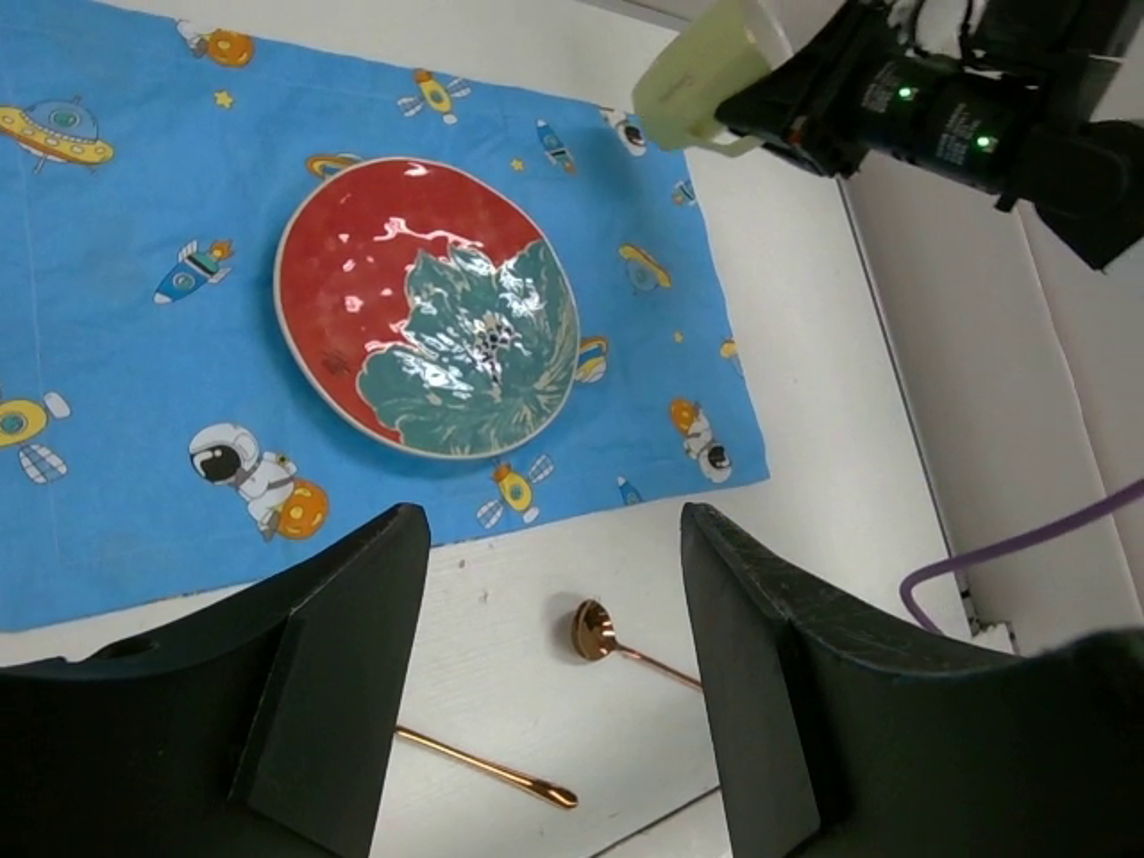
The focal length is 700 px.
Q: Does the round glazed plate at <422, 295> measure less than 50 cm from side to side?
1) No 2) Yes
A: 2
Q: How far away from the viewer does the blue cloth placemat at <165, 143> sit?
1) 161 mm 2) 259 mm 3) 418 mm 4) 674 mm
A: 3
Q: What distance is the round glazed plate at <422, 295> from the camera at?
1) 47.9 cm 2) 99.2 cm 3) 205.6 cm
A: 1
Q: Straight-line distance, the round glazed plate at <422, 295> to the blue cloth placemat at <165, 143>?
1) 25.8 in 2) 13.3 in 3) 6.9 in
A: 3
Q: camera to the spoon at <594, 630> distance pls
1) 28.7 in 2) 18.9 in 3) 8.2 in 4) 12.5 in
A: 2
